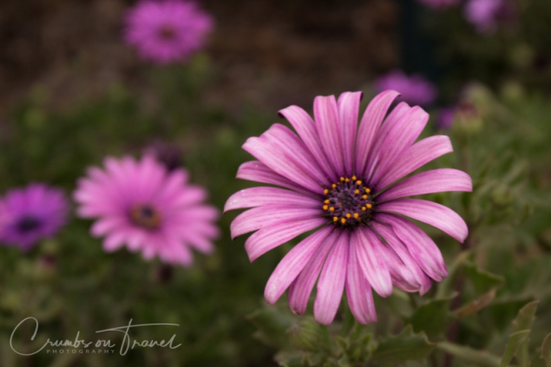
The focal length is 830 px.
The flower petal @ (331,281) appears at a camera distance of 8 inches.
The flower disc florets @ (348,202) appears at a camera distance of 8 inches.
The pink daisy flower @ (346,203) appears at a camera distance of 8 inches.
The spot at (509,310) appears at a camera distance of 10 inches.
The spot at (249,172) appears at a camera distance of 8 inches.
